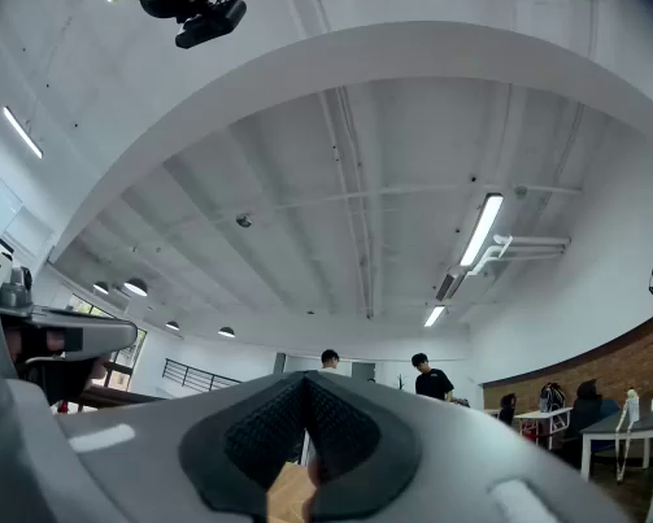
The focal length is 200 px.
Input: Quick check: how far is the surface at column 261, row 286 from the surface at column 345, row 177?
Output: Around 3.52 meters.
Input: What's the camera depth reading for the surface at column 448, row 336?
Output: Approximately 4.70 meters.
Input: So how far away from us is the surface at column 475, row 188 in this picture?
Output: Somewhere near 2.07 meters.
Input: how far is it the surface at column 187, row 221 to the surface at column 444, row 328
Output: Around 6.63 meters.
Input: How far away does the surface at column 452, row 321 sit from the point where this was shot?
Output: I'd say 4.75 meters.
Input: depth of the surface at column 187, row 221
Output: It's 3.03 meters away.
Input: Estimate the distance between the camera and the surface at column 345, row 177.
Output: Close to 2.28 meters.
